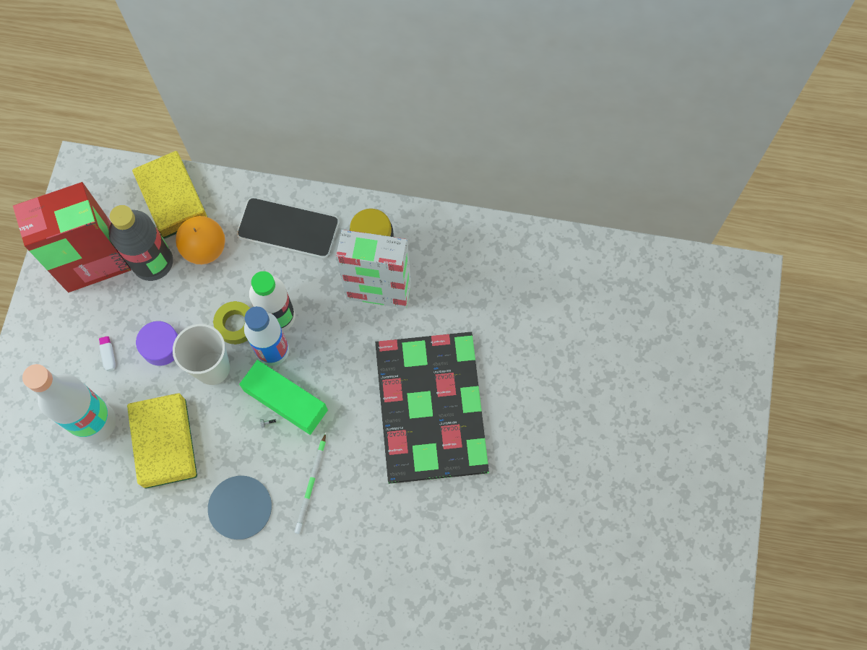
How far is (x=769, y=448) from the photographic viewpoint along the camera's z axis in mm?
2257

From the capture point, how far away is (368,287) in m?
1.503

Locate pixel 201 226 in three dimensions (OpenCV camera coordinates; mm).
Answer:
(-326, -139, 1539)

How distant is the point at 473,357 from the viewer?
1.526m

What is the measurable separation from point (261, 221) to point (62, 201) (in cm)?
28.9

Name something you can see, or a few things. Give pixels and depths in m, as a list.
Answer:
- block [283,397]: 1.483 m
- pen [311,484]: 1.476 m

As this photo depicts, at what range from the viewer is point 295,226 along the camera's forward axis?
1.596 meters

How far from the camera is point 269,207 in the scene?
1.606 metres

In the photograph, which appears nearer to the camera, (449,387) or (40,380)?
(40,380)

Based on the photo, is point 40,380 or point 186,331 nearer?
point 40,380

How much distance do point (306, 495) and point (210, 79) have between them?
2.875ft

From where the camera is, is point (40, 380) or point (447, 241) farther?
point (447, 241)

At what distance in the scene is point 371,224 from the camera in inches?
58.93

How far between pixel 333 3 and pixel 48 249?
585 millimetres

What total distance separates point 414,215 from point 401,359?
225 millimetres

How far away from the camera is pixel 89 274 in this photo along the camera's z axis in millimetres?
1547

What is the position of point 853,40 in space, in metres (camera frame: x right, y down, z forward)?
(0.984, -0.667, 2.565)

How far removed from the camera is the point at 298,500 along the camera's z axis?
1477mm
